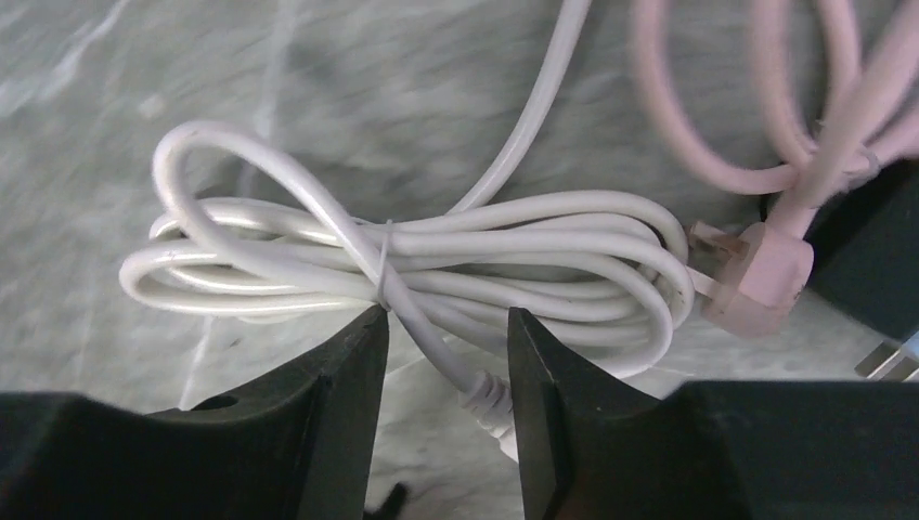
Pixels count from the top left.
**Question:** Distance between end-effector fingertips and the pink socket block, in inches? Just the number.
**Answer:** 3.7

